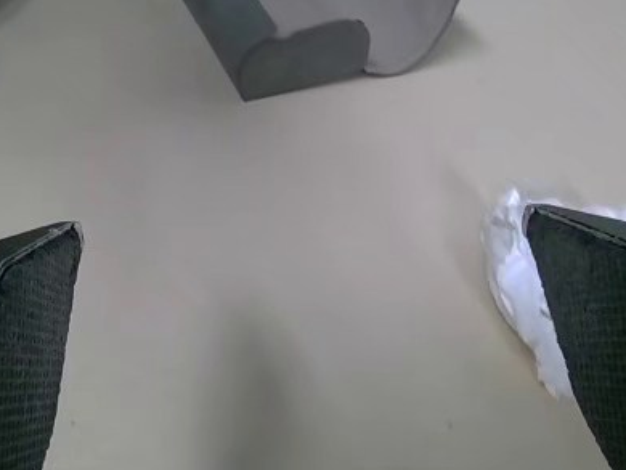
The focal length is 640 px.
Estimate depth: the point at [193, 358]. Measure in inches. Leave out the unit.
6.9
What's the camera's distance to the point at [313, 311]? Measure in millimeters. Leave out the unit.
192
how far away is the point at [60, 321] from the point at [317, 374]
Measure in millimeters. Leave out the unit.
101
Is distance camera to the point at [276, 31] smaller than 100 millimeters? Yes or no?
no
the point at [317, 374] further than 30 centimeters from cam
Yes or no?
no
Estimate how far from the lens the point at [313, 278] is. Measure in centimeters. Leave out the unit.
20.0
